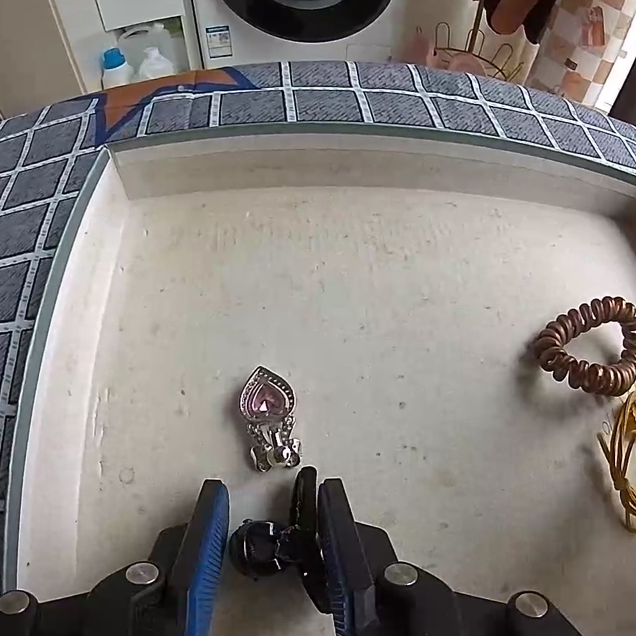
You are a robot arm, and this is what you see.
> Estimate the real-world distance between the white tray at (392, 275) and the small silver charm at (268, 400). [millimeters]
72 millimeters
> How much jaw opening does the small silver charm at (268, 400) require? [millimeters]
14 millimeters
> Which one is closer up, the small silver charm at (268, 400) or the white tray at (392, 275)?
the small silver charm
